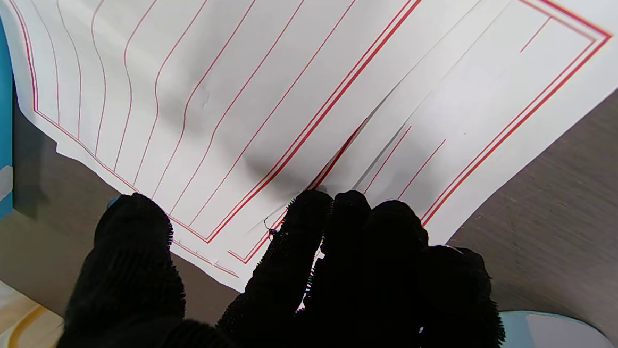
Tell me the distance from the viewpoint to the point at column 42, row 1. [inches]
5.8 in.

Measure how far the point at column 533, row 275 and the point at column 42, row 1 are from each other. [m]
0.293 m.

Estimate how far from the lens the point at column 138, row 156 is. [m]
0.188 m.

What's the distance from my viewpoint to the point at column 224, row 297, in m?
0.247 m.

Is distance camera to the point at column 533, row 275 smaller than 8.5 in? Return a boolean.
True

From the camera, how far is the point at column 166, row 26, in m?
0.137 m.

